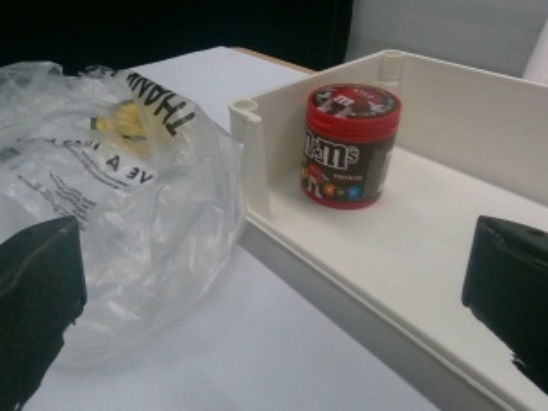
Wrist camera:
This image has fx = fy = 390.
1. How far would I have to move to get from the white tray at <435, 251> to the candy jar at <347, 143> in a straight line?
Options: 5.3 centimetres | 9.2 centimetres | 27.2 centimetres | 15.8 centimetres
9.2 centimetres
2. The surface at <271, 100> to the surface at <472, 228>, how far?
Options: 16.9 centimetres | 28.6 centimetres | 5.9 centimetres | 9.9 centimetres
16.9 centimetres
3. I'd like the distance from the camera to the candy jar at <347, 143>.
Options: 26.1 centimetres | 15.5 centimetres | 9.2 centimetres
26.1 centimetres
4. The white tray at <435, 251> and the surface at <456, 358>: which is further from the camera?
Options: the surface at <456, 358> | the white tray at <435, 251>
the white tray at <435, 251>
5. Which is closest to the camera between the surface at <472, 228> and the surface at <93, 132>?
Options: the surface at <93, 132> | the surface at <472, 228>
the surface at <472, 228>
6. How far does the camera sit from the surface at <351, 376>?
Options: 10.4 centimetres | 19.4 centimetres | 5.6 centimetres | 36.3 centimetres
19.4 centimetres
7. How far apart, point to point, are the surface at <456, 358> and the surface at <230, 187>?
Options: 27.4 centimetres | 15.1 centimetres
15.1 centimetres
